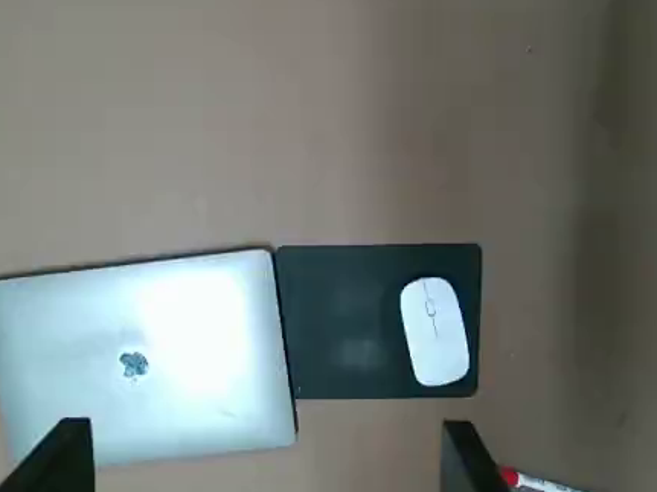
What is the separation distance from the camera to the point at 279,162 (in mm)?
578

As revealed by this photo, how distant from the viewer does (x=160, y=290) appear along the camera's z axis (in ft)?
1.92

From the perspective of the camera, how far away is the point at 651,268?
0.61m

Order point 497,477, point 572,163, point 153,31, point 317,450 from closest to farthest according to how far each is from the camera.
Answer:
point 497,477
point 153,31
point 572,163
point 317,450

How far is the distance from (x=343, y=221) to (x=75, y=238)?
27.0cm

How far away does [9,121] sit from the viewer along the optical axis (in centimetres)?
56.0

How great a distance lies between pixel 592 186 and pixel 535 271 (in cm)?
10.0

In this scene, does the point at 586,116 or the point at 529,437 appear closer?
the point at 586,116

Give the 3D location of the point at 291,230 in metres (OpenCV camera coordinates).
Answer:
(-0.037, -0.015, 0.590)

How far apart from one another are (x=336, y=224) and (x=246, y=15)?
0.22 m

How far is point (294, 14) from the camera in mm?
554

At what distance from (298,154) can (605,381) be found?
0.40 metres

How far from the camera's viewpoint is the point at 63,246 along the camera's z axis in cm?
58.4

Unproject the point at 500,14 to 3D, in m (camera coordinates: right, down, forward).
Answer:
(0.162, -0.219, 0.561)

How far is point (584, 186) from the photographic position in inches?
23.36

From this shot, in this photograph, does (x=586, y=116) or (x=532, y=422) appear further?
(x=532, y=422)

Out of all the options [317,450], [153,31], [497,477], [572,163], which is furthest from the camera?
[317,450]

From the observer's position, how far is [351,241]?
23.40 inches

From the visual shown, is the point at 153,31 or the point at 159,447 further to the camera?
the point at 159,447

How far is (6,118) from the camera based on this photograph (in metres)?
0.56

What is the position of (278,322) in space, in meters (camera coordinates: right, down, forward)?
(-0.051, 0.077, 0.597)

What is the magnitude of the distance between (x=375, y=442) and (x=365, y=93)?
0.36 meters

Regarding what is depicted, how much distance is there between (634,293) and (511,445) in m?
0.20
